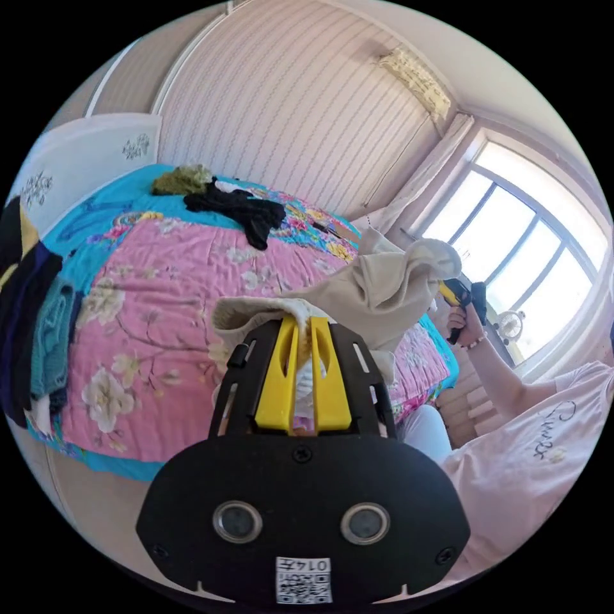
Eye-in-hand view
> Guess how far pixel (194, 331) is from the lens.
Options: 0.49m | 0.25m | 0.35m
0.35m
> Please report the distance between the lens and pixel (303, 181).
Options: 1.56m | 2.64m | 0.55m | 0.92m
1.56m
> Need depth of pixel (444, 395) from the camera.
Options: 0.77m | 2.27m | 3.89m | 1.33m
1.33m
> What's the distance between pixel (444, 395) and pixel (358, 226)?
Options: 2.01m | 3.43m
2.01m
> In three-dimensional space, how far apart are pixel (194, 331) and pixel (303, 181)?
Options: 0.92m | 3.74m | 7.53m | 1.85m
1.85m
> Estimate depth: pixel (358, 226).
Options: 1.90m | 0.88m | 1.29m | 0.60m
1.90m
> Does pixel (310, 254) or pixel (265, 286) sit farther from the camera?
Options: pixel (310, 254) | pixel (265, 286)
pixel (310, 254)
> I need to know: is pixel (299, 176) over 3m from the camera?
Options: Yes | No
No
